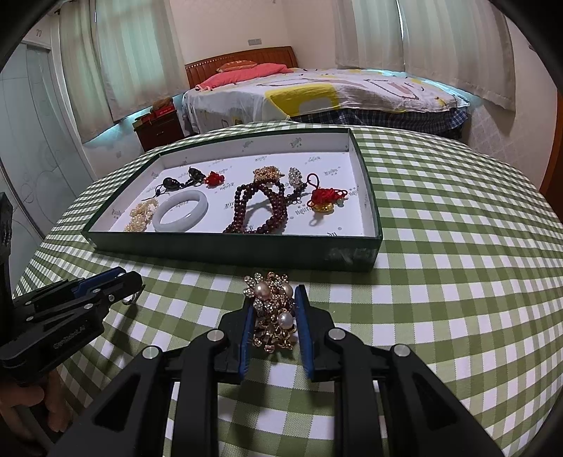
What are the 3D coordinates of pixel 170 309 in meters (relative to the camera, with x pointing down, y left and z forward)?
(0.052, 0.079, 0.145)

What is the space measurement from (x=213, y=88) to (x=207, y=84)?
172 millimetres

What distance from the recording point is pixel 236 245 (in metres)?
0.14

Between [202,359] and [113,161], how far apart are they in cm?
275.7

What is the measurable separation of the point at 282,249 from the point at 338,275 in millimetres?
44

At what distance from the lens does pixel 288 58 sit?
6.603 ft

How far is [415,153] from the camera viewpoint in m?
0.26

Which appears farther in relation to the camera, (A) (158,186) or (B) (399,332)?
(A) (158,186)

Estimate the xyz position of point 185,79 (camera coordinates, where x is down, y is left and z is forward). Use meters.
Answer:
(-1.719, 0.935, 1.661)

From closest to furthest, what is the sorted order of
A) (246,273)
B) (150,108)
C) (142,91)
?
(246,273) < (142,91) < (150,108)

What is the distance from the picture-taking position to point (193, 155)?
326 millimetres

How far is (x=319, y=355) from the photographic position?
6.7cm

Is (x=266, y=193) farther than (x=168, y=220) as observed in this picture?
No

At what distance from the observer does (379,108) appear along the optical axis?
1.891 feet

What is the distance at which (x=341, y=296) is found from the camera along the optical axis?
0.438 feet

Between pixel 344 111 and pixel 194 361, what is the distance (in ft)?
2.21

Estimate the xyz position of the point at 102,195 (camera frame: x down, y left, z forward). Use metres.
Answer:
(-0.103, 0.387, 0.366)

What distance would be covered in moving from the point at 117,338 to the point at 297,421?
0.15 m

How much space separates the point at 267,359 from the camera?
4.43 inches

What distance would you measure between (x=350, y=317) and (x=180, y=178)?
304 mm

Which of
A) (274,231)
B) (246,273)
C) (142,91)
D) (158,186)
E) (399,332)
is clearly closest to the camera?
(399,332)

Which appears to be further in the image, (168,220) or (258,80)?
(258,80)

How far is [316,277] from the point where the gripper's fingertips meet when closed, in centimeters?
3.5

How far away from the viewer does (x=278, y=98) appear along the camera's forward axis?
459mm

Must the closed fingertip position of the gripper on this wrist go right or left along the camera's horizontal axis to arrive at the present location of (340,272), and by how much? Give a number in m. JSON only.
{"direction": "right", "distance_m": 0.045}

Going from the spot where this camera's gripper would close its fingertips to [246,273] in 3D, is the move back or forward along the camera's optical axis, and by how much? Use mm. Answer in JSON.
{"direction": "forward", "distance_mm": 30}

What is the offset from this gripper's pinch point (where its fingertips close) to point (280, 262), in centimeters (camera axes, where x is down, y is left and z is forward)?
(-2.1, -0.4, 2.1)
